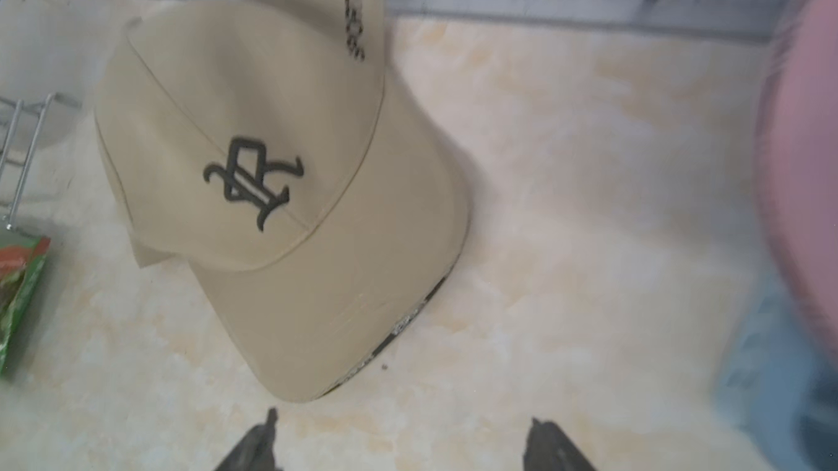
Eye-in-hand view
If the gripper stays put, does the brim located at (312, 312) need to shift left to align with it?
no
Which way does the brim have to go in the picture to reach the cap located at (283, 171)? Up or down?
up
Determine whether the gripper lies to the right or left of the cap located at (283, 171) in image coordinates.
right
